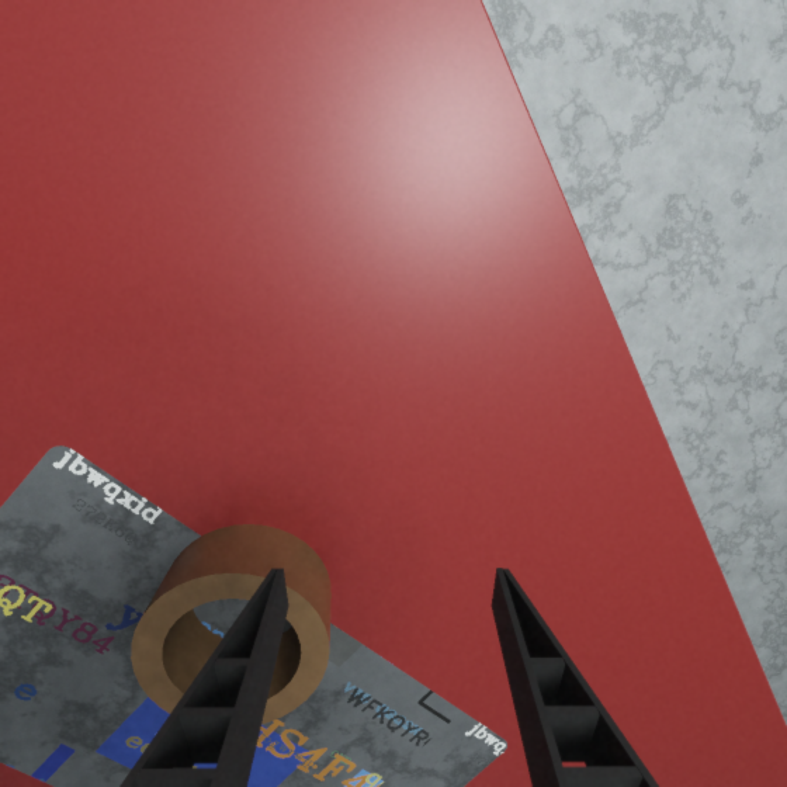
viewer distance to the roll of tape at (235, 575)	239 millimetres.
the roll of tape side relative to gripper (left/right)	Left.
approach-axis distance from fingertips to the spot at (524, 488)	157 millimetres.
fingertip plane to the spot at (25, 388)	140 millimetres.
